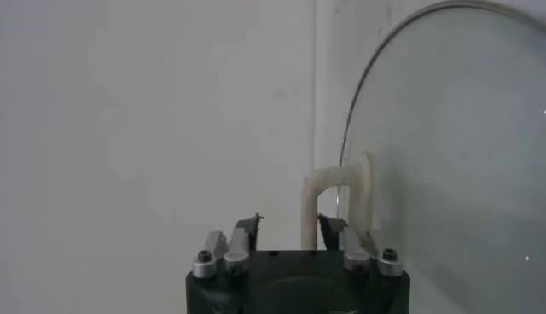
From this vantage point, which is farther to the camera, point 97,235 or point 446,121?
point 97,235

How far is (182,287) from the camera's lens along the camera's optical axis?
0.533m

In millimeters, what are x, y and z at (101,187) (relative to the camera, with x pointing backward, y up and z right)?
(-495, -52, -306)

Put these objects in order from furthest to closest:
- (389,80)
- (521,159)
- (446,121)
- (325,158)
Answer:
(325,158) > (389,80) > (446,121) > (521,159)

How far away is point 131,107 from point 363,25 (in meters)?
0.400

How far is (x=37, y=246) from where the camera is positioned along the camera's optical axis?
48.8cm

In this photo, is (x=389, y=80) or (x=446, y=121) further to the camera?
(x=389, y=80)

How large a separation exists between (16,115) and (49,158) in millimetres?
84

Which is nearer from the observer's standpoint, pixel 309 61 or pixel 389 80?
pixel 389 80

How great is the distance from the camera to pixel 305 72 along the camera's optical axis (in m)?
0.519

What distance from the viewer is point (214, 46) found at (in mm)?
499

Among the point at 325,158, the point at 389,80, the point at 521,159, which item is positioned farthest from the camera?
the point at 325,158

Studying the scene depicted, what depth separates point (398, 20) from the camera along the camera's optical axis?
0.685ft

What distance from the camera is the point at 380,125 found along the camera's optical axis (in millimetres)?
234

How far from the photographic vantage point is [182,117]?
0.503 meters

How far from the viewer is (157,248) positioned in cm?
51.9

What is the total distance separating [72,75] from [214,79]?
23.6cm

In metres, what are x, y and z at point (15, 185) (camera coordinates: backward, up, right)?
(-0.472, -0.047, -0.440)

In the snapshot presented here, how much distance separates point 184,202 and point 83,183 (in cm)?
17.7

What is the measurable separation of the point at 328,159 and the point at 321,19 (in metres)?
0.233

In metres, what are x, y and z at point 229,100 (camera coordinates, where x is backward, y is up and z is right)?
(-0.512, 0.105, -0.081)

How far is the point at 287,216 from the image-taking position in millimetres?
548

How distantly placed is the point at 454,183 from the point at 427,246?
0.044 m
